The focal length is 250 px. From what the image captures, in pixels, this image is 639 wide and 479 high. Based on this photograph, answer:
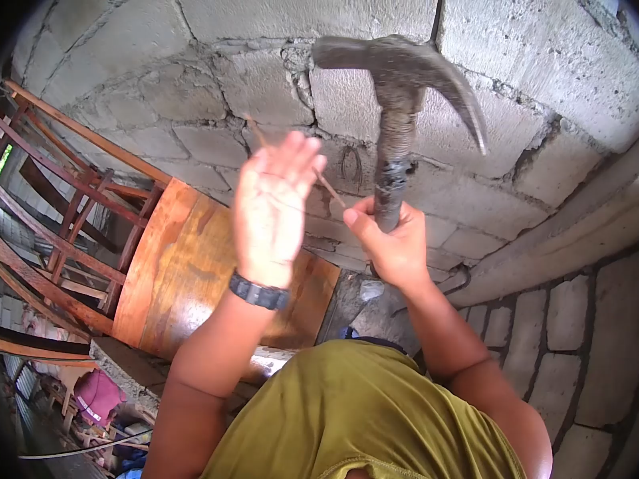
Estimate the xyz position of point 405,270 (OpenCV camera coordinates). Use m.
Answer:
(0.095, 0.034, 0.260)

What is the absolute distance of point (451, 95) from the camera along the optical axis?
0.11m

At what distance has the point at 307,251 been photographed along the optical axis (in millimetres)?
1379

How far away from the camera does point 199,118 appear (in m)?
0.55

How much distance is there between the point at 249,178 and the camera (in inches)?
9.55

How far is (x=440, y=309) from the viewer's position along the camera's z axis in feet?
0.95

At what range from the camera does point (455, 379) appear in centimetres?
29.3

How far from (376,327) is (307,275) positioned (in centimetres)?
52.5

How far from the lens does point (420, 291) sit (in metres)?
0.28

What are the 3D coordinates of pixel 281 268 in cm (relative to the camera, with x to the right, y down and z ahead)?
(-4.3, 3.2, 27.2)

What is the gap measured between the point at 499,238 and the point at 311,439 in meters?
0.70

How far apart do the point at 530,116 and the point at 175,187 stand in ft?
4.16

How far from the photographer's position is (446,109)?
31.6cm

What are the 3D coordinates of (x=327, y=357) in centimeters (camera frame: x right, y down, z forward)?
(1.2, 19.9, 38.1)

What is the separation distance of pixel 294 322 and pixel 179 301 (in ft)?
2.25

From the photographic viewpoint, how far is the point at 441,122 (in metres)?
0.34

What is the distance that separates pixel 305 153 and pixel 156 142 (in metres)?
0.84

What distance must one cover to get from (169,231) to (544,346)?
4.993 feet
